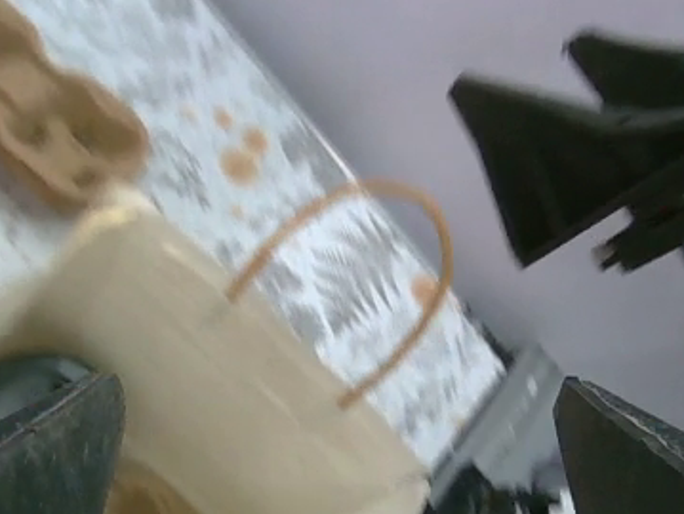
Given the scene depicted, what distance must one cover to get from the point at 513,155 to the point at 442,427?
502 mm

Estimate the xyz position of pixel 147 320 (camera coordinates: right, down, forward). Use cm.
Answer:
(-10.4, 3.5, 40.1)

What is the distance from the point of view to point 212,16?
0.810m

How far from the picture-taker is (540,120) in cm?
27.4

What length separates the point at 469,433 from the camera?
0.756m

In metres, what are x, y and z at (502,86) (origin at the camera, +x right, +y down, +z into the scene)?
(0.060, -0.064, 0.284)

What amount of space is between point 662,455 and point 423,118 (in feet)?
2.313

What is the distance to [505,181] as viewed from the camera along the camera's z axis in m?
0.291

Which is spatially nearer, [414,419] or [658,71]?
[658,71]

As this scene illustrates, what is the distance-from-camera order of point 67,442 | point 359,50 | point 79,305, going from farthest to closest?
1. point 359,50
2. point 79,305
3. point 67,442

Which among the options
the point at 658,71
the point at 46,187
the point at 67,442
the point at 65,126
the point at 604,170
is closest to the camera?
the point at 67,442

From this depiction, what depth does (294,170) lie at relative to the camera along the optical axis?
779 mm

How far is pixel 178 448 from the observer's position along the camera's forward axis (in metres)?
0.486

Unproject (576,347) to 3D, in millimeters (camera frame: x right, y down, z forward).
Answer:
(264, 102, 834)

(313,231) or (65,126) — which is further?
(313,231)

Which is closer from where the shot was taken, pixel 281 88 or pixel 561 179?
pixel 561 179

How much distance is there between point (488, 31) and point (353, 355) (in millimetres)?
327

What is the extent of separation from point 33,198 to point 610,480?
576mm

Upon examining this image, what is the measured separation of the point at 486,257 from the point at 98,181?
427mm

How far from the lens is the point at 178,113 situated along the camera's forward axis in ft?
2.383

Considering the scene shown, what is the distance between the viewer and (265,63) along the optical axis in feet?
2.733

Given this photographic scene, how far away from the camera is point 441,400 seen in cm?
75.4

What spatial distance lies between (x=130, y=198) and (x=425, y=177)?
1.680 feet
